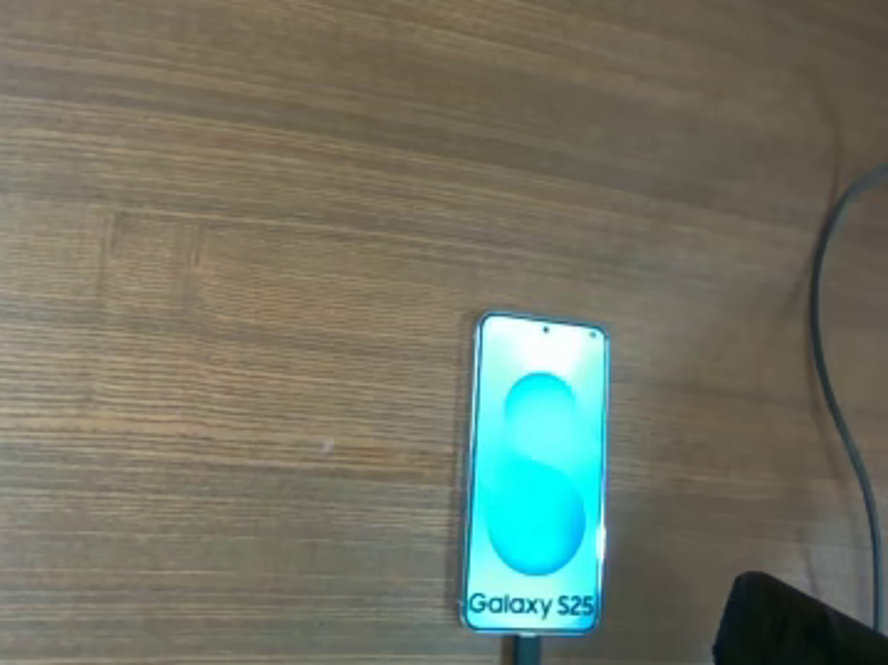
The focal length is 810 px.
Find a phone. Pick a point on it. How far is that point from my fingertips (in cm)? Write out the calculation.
Where the fingertips would meet: pixel (327, 617), depth ≈ 9.5 cm
Phone: pixel (540, 376), depth ≈ 38.2 cm
Ahead = object depth - fingertip depth = 38.2 - 9.5 = 28.7 cm
Right of the fingertips ≈ 9.8 cm
Down from the fingertips ≈ -1.3 cm
Distance = √(ahead² + right² + down²) = √(28.7² + 9.8² + (-1.3)²) = 30.4 cm
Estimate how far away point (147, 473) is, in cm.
33.4
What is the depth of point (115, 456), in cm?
33.1
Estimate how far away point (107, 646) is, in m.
0.321
